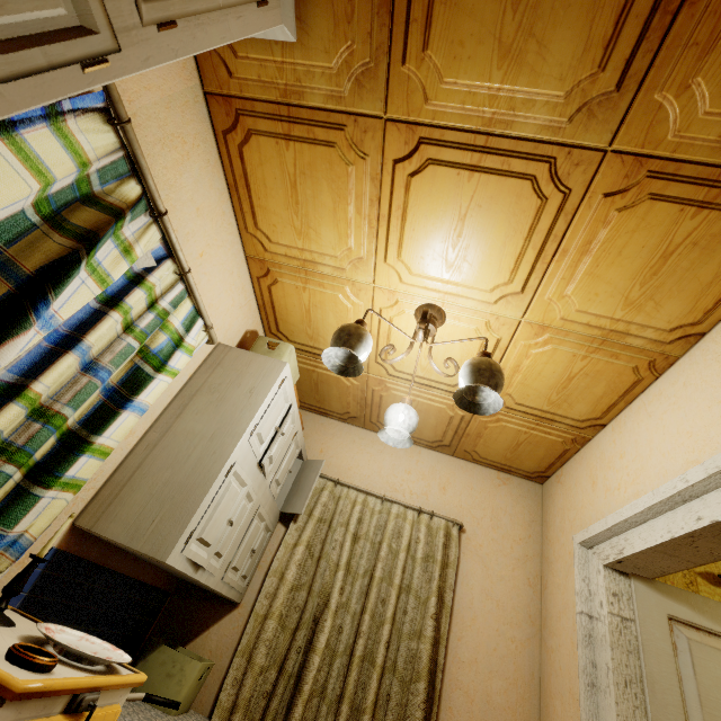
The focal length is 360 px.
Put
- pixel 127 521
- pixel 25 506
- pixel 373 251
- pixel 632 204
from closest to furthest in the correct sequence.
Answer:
pixel 25 506, pixel 632 204, pixel 127 521, pixel 373 251

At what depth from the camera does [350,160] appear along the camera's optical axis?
1612mm

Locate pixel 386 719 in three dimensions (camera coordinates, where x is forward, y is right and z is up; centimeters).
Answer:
(208, 15, -207)

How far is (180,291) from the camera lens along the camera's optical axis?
5.50ft

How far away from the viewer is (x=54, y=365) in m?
1.21

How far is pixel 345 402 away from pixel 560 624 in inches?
81.4

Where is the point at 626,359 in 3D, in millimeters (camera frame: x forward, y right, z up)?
(1903, 1407, 3)

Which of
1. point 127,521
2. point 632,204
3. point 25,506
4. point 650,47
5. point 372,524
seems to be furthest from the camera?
point 372,524

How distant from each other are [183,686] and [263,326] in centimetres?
216

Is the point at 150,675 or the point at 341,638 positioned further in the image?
the point at 341,638

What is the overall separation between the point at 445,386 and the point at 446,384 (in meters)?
0.03

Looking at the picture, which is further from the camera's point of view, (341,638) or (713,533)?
(341,638)

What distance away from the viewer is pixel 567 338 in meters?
1.93

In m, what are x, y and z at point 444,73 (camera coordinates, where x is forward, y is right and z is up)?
(1.29, 0.30, 1.02)

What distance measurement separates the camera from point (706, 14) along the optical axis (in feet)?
3.30

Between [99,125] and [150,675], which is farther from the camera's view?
[150,675]

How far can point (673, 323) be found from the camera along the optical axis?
168 centimetres

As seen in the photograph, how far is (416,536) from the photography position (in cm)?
270

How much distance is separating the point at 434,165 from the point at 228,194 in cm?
111

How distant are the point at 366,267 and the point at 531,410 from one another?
147cm

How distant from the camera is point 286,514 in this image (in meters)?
2.86

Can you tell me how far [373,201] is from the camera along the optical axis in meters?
1.72

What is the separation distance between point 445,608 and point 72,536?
218 centimetres
